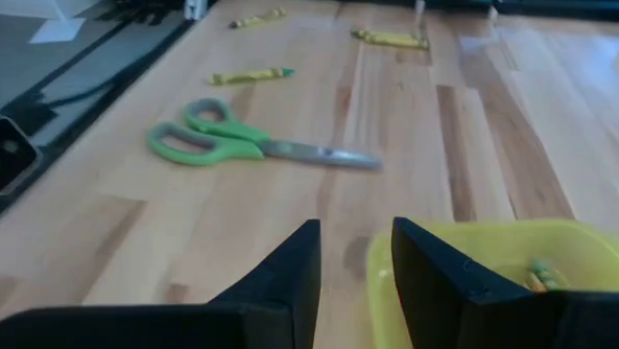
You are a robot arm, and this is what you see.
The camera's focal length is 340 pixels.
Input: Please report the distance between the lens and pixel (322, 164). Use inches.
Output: Pixel (322, 164) sits about 10.8 inches away.
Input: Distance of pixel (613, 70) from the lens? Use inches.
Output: The depth is 14.8 inches.
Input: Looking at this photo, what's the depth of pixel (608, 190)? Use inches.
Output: 9.9 inches.
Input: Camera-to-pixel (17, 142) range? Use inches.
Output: Its depth is about 9.7 inches.
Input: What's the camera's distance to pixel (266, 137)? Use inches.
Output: 11.3 inches from the camera.
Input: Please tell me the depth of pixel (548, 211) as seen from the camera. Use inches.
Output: That's 9.3 inches.
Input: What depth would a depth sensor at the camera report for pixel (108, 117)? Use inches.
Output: About 12.5 inches.
